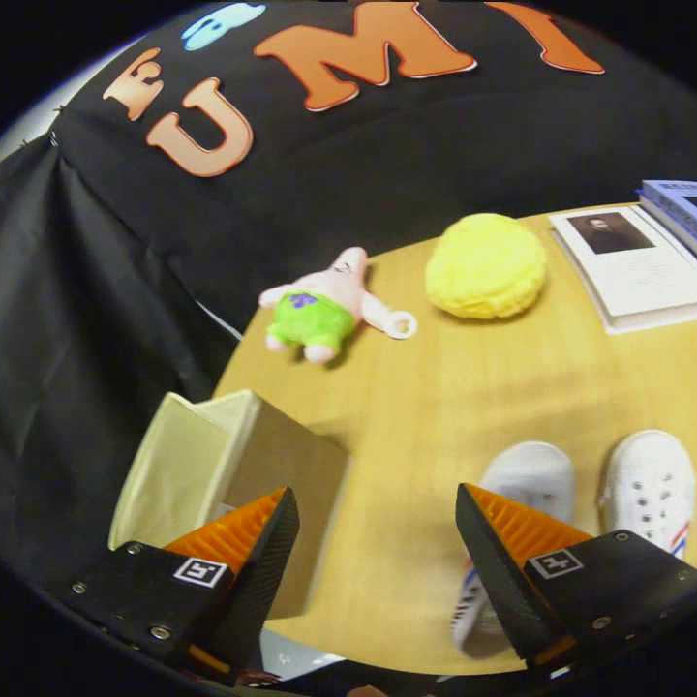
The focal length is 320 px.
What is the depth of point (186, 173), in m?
0.602
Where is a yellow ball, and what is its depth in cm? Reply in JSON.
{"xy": [487, 266], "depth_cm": 32.1}
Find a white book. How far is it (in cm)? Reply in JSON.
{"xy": [632, 266], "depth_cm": 28.5}
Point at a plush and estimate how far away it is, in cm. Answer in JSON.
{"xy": [321, 306], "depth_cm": 44.6}
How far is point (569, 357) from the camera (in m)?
0.303
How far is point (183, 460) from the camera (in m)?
0.336
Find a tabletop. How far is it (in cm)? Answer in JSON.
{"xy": [442, 407], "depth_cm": 35.5}
